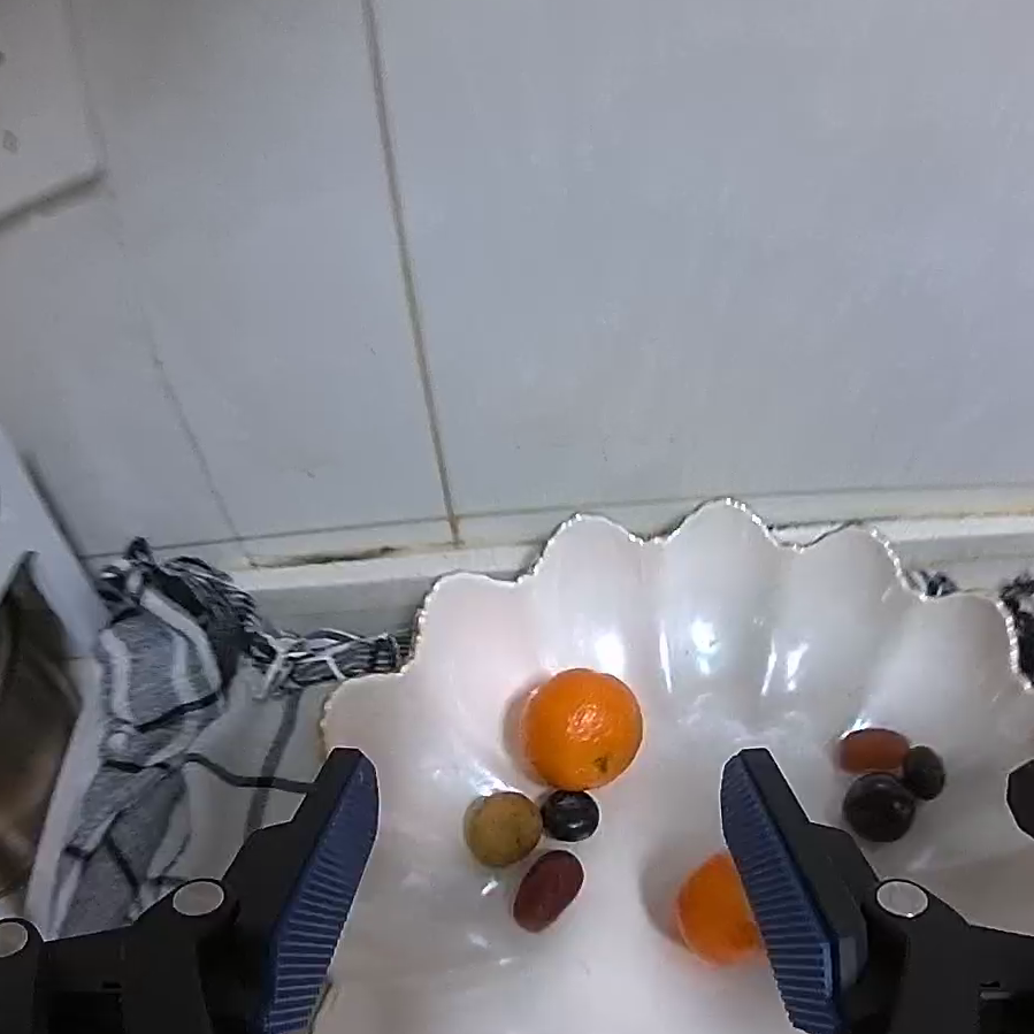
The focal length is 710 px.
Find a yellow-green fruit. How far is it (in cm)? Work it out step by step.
Pixel: (503, 829)
Opposite edges: (464, 830), (541, 830)
Size in the image = 541 - 464 = 77 px
Physical size ≈ 2.8 cm
Distance from the camera = focal length · physical size / size in the image = 710 · 2.8 / 77 = 25.8 cm
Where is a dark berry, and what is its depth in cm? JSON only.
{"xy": [569, 814], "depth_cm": 25.0}
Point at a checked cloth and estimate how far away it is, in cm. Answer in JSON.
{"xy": [155, 697], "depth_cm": 27.4}
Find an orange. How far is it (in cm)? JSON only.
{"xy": [581, 728], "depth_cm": 25.0}
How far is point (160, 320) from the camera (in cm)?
23.3
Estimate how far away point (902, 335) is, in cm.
25.4
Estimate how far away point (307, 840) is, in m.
0.090
